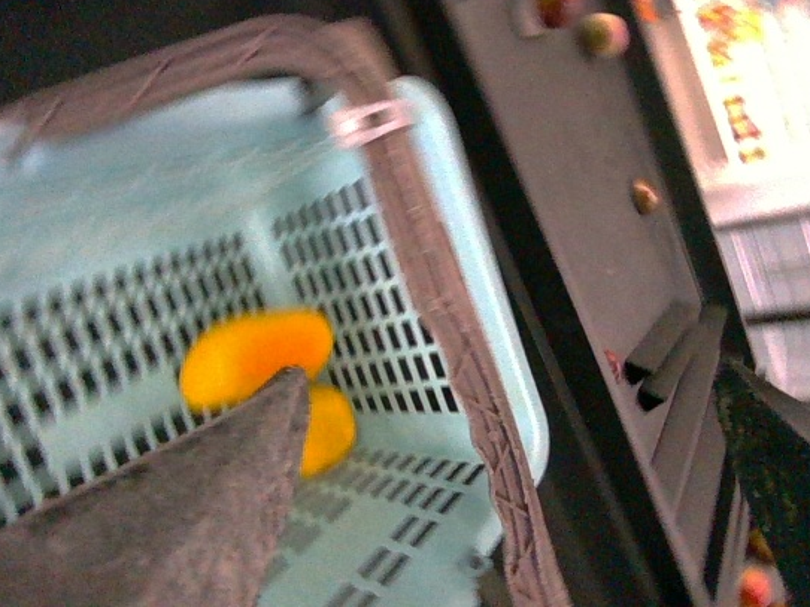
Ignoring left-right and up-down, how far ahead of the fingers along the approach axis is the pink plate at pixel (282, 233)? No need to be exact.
no pink plate visible
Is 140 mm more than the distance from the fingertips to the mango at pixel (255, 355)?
no
